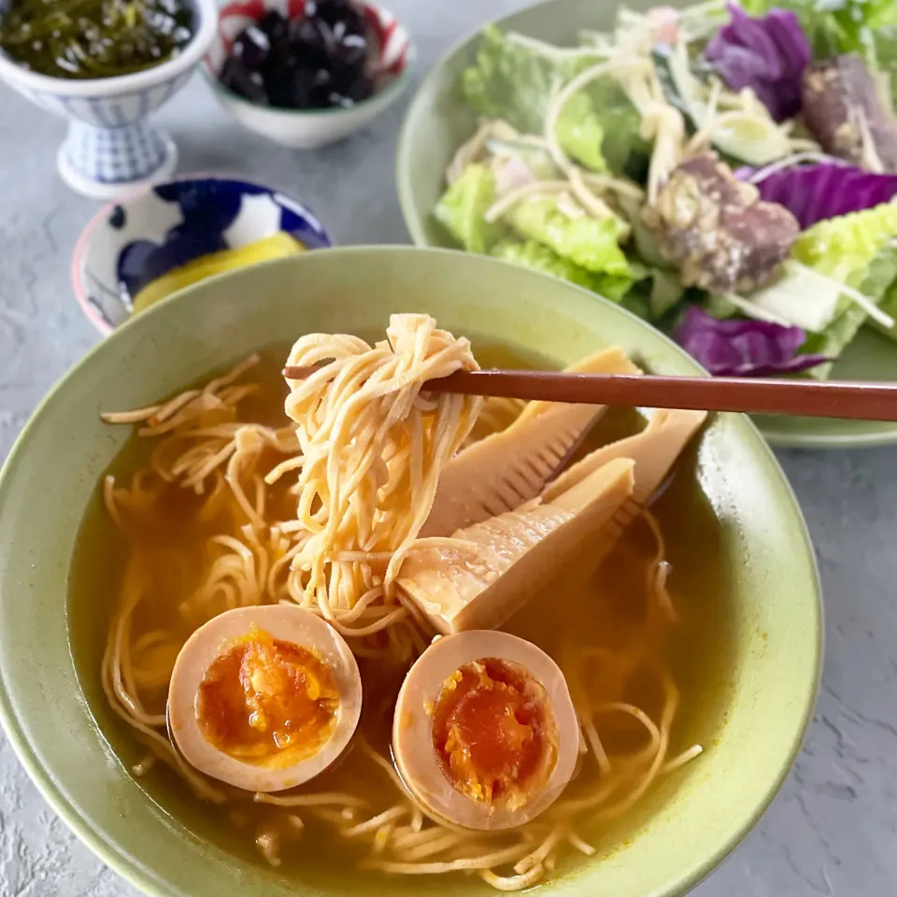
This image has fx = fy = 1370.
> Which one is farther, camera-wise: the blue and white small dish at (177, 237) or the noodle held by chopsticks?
The blue and white small dish
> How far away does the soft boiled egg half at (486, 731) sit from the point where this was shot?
Approx. 0.357 m
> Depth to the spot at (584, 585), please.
Approx. 0.409 m
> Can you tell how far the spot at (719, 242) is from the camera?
Approx. 0.471 m
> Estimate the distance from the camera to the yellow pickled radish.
Approx. 0.463 m
